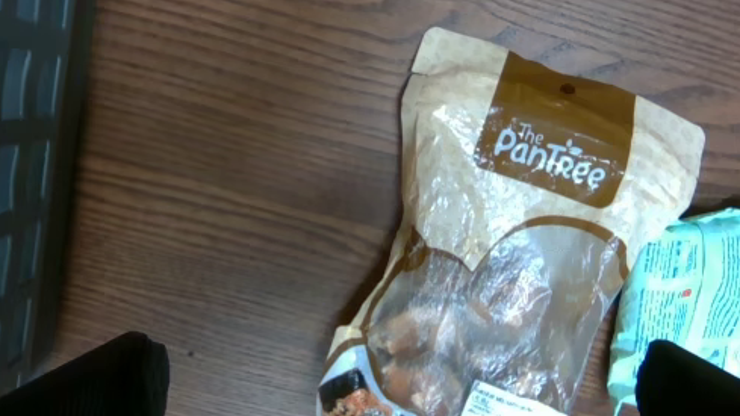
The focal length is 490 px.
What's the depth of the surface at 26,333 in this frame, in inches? 9.2 inches, roughly.
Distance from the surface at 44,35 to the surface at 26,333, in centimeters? approx 13.4 centimeters
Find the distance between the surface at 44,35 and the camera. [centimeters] About 19.7 centimeters from the camera.
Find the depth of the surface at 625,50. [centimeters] The surface at 625,50 sits about 25.0 centimeters away.
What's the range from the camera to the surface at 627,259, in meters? Somewhere near 0.229 meters.
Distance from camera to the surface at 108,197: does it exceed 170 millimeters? Yes.
